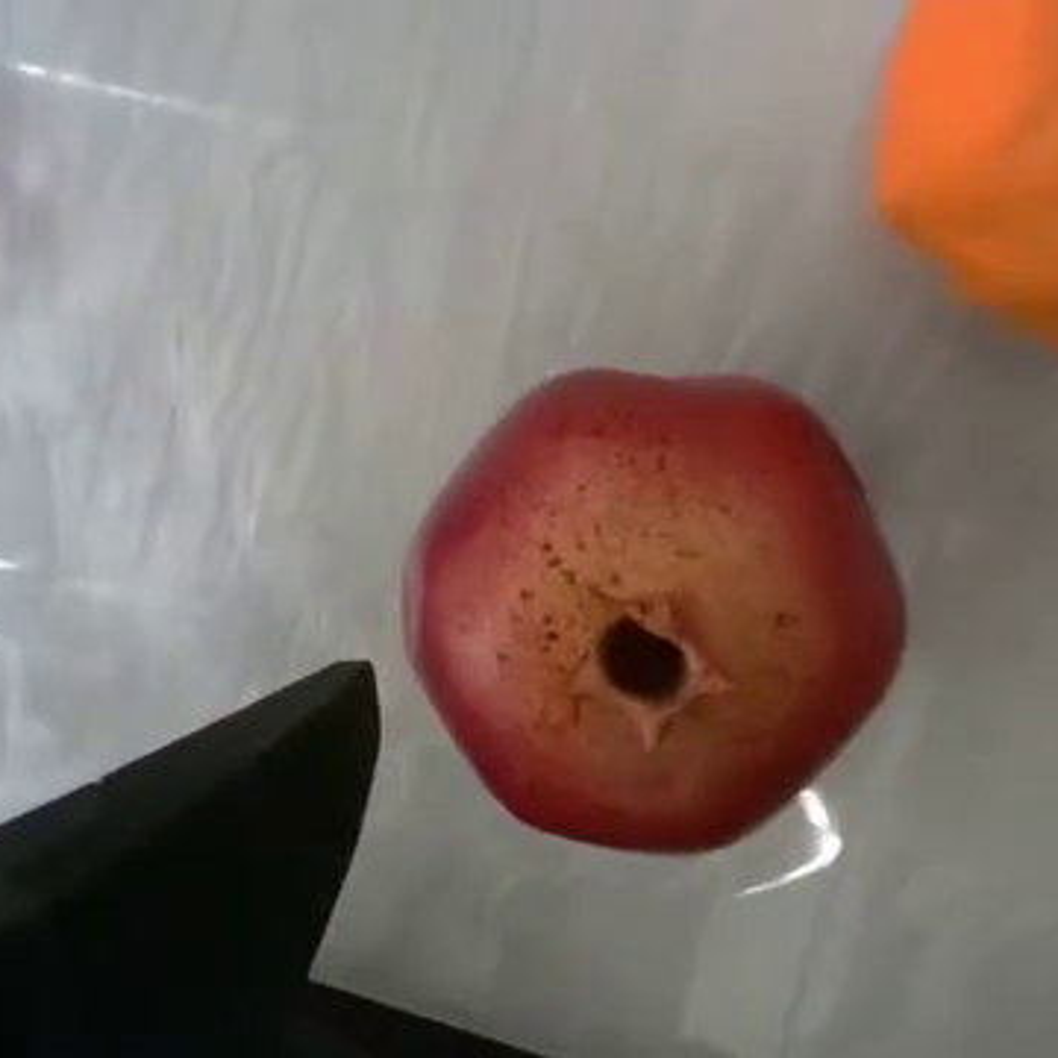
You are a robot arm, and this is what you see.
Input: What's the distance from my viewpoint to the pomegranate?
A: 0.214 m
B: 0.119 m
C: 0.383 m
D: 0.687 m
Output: B
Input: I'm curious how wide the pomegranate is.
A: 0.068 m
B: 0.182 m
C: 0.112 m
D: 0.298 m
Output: A
